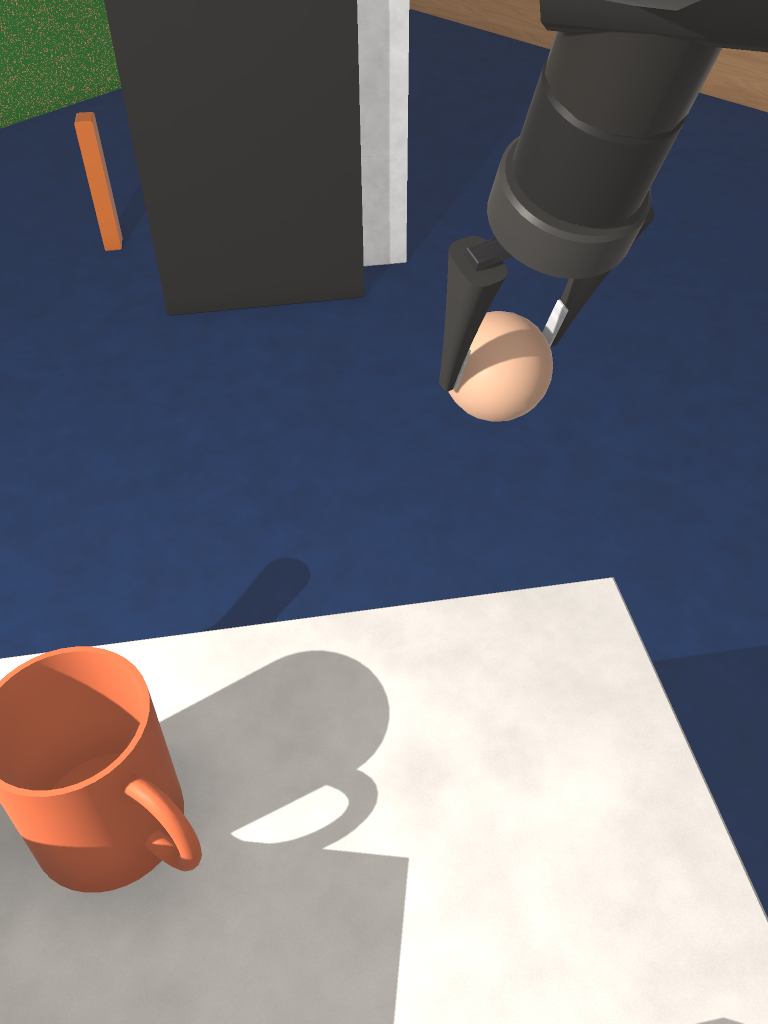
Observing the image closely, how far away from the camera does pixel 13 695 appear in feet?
1.474

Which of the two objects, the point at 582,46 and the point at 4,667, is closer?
the point at 582,46

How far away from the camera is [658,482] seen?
1.790m

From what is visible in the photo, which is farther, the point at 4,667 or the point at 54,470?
the point at 54,470

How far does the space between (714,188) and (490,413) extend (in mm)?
2471

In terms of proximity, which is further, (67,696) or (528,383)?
(528,383)

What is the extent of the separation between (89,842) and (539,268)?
13.52 inches

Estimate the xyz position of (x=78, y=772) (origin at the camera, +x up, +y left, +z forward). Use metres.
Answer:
(-0.146, 0.171, 0.513)

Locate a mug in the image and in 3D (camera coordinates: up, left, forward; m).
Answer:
(70,744), at (-0.127, 0.171, 0.501)

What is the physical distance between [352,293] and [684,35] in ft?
6.480

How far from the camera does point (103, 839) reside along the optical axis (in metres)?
0.435

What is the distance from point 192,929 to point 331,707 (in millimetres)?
144

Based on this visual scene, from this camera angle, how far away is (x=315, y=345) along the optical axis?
6.972ft

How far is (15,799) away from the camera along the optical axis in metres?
0.404

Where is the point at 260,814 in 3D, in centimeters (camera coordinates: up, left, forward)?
(-16.5, 6.7, 49.9)

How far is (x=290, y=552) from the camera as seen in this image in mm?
1665

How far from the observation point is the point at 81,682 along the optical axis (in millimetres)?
471

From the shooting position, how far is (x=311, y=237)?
2.130 meters
